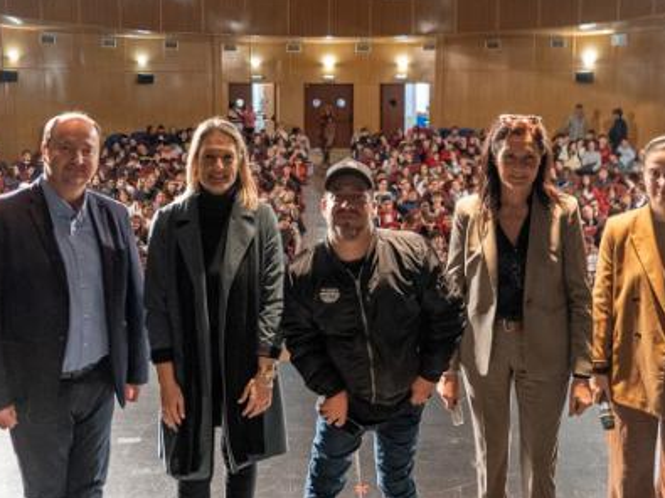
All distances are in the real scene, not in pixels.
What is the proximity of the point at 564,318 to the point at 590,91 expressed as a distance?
19.1m

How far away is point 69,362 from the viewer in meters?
2.71

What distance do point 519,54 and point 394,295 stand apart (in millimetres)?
19813

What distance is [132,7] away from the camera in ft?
64.5

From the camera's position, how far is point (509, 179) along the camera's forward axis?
111 inches

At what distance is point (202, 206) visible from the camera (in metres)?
2.80

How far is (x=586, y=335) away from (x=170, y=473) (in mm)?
1377

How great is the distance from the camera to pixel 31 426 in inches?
106

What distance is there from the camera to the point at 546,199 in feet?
9.39

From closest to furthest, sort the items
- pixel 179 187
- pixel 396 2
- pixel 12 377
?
1. pixel 12 377
2. pixel 179 187
3. pixel 396 2

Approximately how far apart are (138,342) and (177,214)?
18.0 inches

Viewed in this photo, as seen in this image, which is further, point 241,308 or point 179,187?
point 179,187

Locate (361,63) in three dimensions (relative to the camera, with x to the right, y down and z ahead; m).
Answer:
(0.73, -4.75, 22.93)

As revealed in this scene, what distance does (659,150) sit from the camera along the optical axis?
2.77 metres

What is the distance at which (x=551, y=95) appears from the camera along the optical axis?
2129cm

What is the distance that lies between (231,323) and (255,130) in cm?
1880

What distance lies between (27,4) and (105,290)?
1572 cm

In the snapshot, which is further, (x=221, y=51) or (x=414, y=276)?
(x=221, y=51)

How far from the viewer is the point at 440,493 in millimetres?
3857

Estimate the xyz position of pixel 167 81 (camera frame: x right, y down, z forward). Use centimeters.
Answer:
(-402, -408, 2193)

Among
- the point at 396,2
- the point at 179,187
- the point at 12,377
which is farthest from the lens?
the point at 396,2

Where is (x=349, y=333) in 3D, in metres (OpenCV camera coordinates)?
(0.05, 0.26, 2.72)

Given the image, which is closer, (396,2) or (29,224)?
(29,224)
